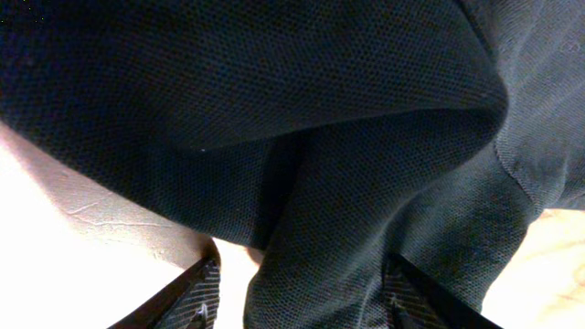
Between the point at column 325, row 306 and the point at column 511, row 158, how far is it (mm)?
90 millimeters
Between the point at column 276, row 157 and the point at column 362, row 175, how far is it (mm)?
21 millimeters
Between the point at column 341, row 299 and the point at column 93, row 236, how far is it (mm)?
69 millimeters
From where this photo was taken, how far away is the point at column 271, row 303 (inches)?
3.0 inches
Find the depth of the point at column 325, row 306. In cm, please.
8.2 centimeters
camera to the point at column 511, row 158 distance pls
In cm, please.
11.2 centimeters
